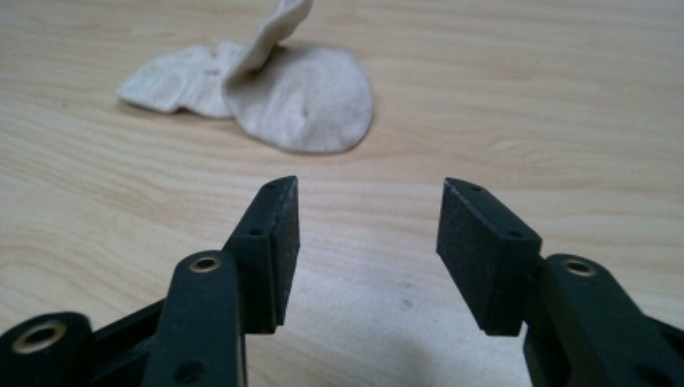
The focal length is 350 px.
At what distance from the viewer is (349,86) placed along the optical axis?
0.20 m

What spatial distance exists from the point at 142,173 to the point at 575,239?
0.720ft

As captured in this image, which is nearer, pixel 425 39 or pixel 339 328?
pixel 339 328

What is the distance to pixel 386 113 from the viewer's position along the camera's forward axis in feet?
0.71

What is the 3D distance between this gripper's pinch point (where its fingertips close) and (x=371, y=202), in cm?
5.9

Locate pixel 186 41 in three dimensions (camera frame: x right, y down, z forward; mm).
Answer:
(-134, -133, 302)

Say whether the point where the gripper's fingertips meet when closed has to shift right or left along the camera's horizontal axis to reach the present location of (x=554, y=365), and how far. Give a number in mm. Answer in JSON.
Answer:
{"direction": "right", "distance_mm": 31}

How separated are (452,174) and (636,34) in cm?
22.0

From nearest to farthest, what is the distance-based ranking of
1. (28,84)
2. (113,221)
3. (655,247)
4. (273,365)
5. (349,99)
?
(273,365), (655,247), (113,221), (349,99), (28,84)

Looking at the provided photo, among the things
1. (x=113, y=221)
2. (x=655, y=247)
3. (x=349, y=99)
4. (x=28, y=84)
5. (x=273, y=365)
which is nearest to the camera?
(x=273, y=365)

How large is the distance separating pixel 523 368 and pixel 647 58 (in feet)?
0.82

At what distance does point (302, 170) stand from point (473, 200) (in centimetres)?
11.3

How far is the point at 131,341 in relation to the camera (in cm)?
6.6

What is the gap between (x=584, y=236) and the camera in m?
0.15

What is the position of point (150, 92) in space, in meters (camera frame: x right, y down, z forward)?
(-0.125, -0.067, 0.230)

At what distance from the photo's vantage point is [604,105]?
210 millimetres

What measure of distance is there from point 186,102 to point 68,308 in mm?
135

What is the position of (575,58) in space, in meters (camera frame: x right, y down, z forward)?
(0.168, -0.097, 0.248)

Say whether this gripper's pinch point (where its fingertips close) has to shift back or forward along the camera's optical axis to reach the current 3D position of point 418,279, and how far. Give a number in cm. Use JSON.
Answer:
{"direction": "forward", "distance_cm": 3.1}

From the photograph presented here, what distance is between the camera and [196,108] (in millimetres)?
223

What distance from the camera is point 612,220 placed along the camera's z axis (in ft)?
0.52

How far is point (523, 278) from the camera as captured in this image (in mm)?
75

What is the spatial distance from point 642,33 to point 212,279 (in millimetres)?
356

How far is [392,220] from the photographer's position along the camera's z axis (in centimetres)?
16.4

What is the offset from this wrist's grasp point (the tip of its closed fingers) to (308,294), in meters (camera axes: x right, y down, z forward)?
(-0.022, 0.032, 0.030)

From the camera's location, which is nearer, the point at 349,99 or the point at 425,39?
the point at 349,99

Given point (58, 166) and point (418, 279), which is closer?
point (418, 279)
